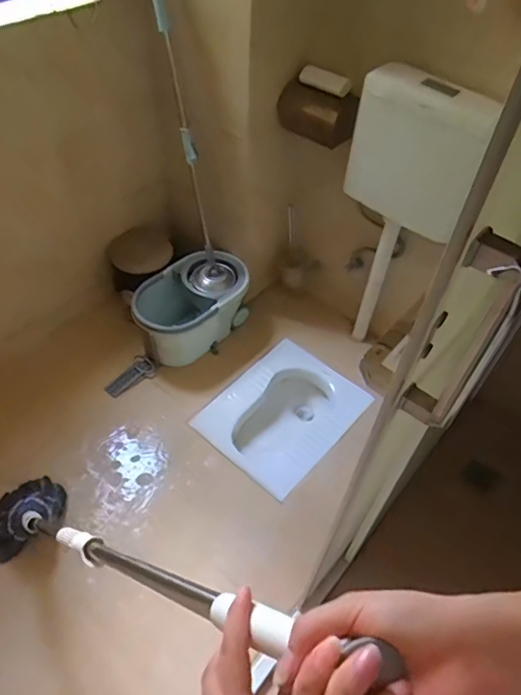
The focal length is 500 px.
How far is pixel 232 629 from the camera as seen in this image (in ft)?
1.090

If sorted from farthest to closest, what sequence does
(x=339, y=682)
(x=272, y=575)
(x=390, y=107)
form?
(x=272, y=575)
(x=390, y=107)
(x=339, y=682)

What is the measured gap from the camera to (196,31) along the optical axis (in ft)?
4.477

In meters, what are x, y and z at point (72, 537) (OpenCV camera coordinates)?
(-0.302, 0.304, 0.801)

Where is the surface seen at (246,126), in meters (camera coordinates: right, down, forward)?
(-0.043, -0.666, 1.512)

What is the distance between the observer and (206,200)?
5.674 feet

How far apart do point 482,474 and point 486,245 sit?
3.660ft

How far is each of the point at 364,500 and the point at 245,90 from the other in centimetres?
116.6

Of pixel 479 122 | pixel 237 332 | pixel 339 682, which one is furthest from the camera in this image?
pixel 237 332

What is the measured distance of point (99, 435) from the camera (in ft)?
5.267

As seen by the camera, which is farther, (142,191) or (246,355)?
(246,355)

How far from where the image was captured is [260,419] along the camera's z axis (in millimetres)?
1663

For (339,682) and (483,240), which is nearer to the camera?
(339,682)

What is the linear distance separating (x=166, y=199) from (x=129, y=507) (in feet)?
3.319

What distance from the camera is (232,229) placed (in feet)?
5.966

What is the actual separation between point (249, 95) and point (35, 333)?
109.3cm

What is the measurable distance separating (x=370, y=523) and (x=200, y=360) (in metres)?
0.809

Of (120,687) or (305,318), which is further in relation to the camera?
(305,318)

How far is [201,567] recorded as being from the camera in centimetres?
139.9

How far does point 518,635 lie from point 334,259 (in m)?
1.554

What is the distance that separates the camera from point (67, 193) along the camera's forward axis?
1.634 meters

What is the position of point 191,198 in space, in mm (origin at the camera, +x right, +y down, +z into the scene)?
(-235, -508, 1710)

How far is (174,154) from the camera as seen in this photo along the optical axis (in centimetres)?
163.5
